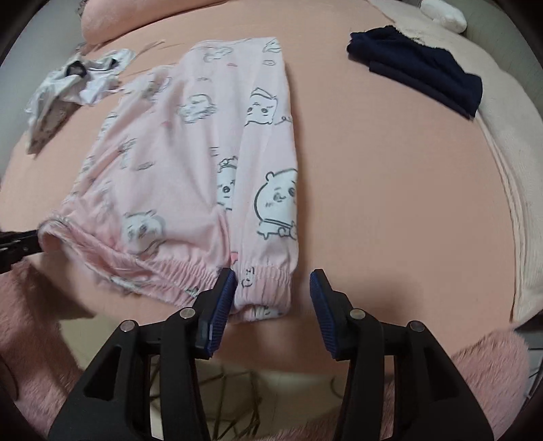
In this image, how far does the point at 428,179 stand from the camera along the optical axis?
0.13 metres

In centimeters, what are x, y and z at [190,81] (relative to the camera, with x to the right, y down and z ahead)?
(-8.1, -14.7, 16.7)

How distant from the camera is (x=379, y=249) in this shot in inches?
4.58

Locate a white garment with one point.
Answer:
[75, 81]

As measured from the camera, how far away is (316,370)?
0.322ft

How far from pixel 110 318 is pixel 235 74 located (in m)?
0.24

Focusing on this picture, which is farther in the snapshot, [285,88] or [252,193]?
[285,88]

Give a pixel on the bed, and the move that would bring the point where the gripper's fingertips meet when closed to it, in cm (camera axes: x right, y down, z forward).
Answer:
(390, 190), offset (8.3, -6.0, -0.2)

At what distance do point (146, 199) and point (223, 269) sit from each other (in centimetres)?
7.4

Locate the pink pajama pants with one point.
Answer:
(204,163)

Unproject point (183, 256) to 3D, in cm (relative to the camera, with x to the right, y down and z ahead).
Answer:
(-5.2, 1.9, 11.7)

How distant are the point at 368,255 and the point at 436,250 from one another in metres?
0.06

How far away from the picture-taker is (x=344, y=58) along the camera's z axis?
0.19 meters

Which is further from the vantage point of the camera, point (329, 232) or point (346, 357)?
point (329, 232)

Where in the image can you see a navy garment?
[417, 68]

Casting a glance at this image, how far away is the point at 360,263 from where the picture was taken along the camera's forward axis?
11.5cm

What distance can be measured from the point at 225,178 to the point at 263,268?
64 millimetres

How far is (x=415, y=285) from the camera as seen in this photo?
0.11m

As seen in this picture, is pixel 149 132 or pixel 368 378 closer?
pixel 368 378

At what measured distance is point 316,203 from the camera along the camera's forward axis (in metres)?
0.13

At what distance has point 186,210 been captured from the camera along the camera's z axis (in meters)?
0.12
